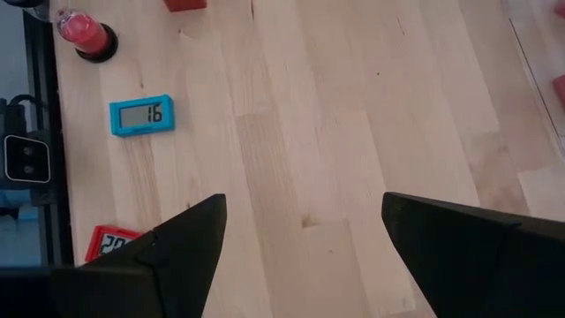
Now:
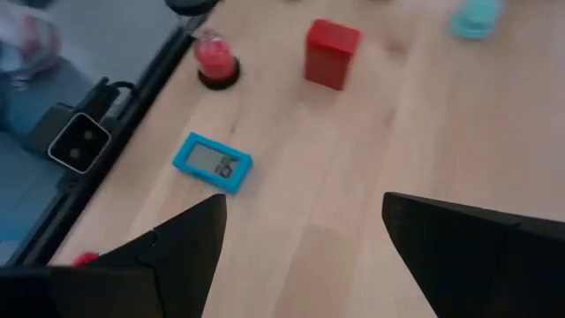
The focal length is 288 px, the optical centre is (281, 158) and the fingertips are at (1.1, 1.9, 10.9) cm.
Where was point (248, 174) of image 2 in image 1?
[174, 109]
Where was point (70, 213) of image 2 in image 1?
[60, 214]
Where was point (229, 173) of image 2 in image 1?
[161, 116]
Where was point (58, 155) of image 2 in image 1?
[16, 175]
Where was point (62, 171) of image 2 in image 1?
[27, 192]
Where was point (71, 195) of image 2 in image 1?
[51, 203]
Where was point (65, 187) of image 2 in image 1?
[41, 201]
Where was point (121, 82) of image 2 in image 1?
[17, 97]
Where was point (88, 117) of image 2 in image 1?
[16, 137]
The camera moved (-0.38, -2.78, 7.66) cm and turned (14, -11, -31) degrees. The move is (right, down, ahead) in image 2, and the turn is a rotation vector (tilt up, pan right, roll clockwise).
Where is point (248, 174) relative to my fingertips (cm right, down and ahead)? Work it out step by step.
In image 1: (174, 109)
Lens distortion: small
Corrected for the turn = (174, 109) rotated by (-14, 11, 31) degrees = (252, 147)
Parallax in y = 147 - 174 = -27 px
Pixels from centre = 147 - 158 = -11 px
Depth = (focal length * move down - pixels from centre * move ahead) / parallax = (288 * (-2.78) - (-11) * 7.66) / (-27) = (-800.64 - (-84.26)) / (-27) = -716.38 / (-27) = 26.5 cm
Right of the camera = (x - centre x) * depth / focal length = (248 - 281) * 26.5 / 288 = -3.0 cm
Down from the camera = (y - centre y) * depth / focal length = (174 - 158) * 26.5 / 288 = 1.5 cm
From the fingertips = (right, down, depth) - fingertips = (-3.0, 1.5, 26.5) - (1.1, 1.9, 10.9) = (-4.1, -0.4, 15.6) cm
Between the fingers? no
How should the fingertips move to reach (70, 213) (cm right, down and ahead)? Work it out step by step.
In image 1: (60, 214)
Lens distortion: small
Corrected for the turn = (60, 214) rotated by (-14, 11, 31) degrees = (116, 176)
Parallax in x = 116 - 70 = 46 px
Pixels from centre = 116 - 281 = -165 px
Depth = (focal length * move right - pixels from centre * move ahead) / parallax = (288 * (-0.38) - (-165) * 7.66) / 46 = (-109.44 - (-1263.9)) / 46 = 1154.46 / 46 = 25.1 cm
Right of the camera ~ -18.7 cm
Down from the camera ~ 4.8 cm
From the fingertips = (right, down, depth) - fingertips = (-18.7, 4.8, 25.1) - (1.1, 1.9, 10.9) = (-19.8, 2.9, 14.2) cm
Between the fingers? no
